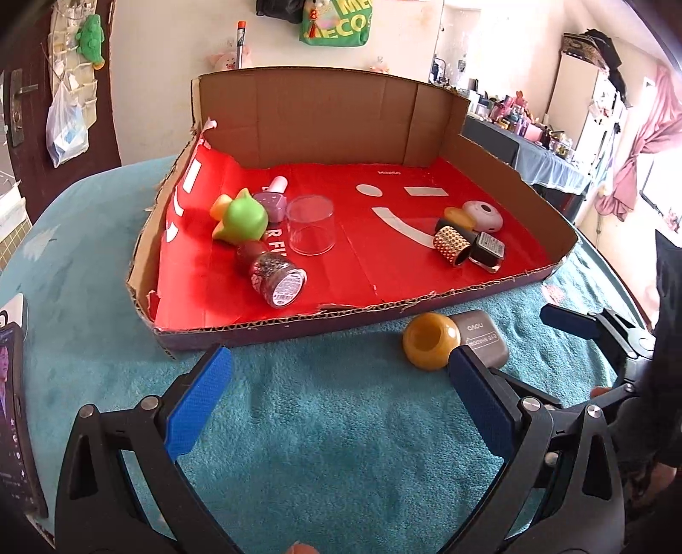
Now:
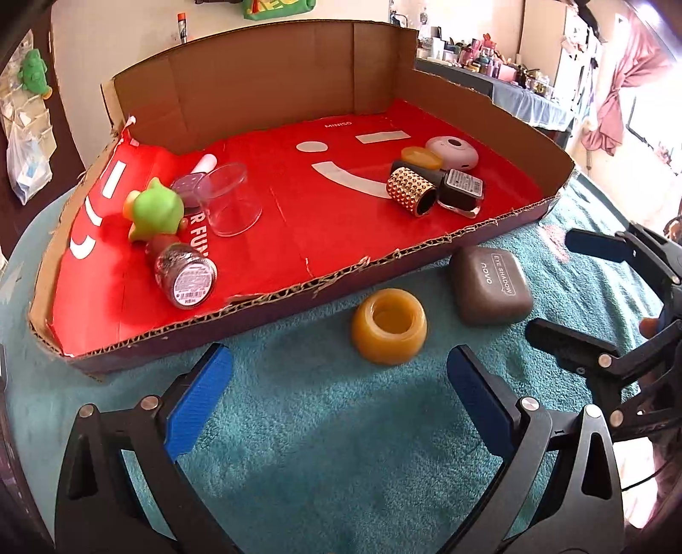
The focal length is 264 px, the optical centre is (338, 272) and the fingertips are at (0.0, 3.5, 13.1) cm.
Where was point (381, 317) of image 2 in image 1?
[427, 336]
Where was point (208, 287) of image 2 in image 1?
[295, 294]
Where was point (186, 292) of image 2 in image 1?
[281, 294]
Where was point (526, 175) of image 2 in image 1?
[538, 243]
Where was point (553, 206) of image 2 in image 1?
[556, 270]
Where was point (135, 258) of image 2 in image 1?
[215, 254]
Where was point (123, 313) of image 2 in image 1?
[208, 301]
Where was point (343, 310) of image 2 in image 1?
[399, 328]
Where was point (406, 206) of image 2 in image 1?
[447, 257]
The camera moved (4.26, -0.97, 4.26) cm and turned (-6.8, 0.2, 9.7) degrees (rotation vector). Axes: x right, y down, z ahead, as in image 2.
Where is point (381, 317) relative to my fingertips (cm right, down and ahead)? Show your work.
Same point in image 1: (427, 336)
Lens distortion: too large to triangulate
Depth by eye ≈ 12.0 cm
Right of the camera = (x − centre x) × depth ÷ focal length = (381 − 338) × 12.0 ÷ 264 = 2.0 cm
Down from the camera = (y − centre y) × depth ÷ focal length = (317 − 272) × 12.0 ÷ 264 = 2.0 cm
Offset = (right, down, depth) − fingertips = (2.0, 2.0, 12.0) − (0.0, 3.5, 13.1) = (2.0, -1.5, -1.1) cm
Between the fingers? maybe
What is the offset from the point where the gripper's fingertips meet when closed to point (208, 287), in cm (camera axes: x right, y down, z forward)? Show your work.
Same point in image 1: (295, 294)
Lens distortion: too large to triangulate
Depth by eye ≈ 13.0 cm
Right of the camera ≈ -7.0 cm
Down from the camera ≈ 0.8 cm
Offset = (right, down, depth) − fingertips = (-7.0, 0.8, 13.0) − (0.0, 3.5, 13.1) = (-7.0, -2.7, -0.1) cm
Between the fingers? no
